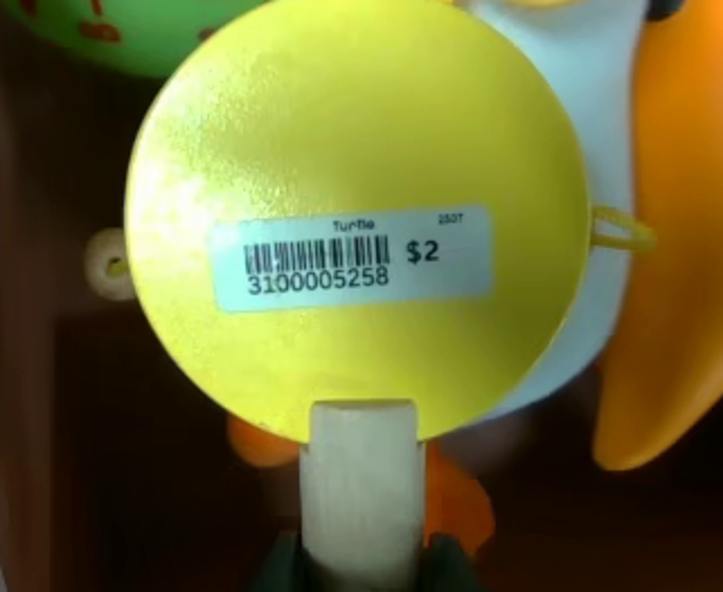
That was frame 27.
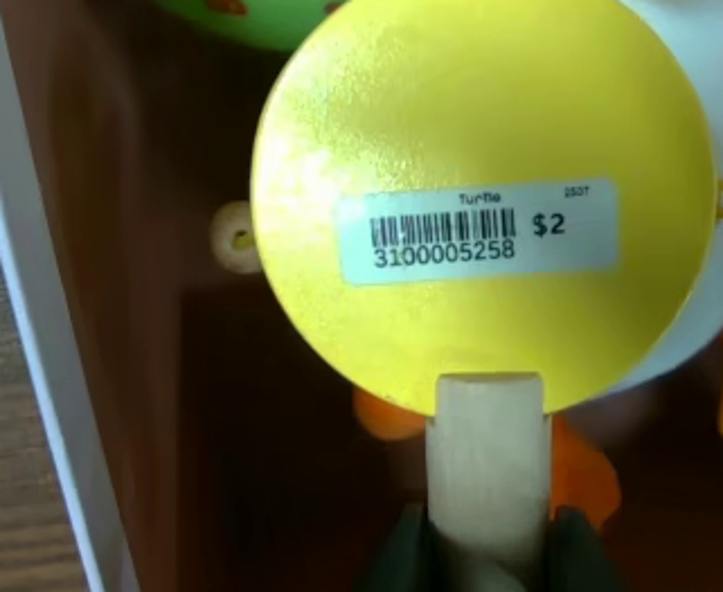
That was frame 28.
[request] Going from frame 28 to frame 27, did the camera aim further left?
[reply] no
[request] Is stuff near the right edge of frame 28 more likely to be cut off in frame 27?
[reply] no
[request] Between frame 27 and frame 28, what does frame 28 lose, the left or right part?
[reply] right
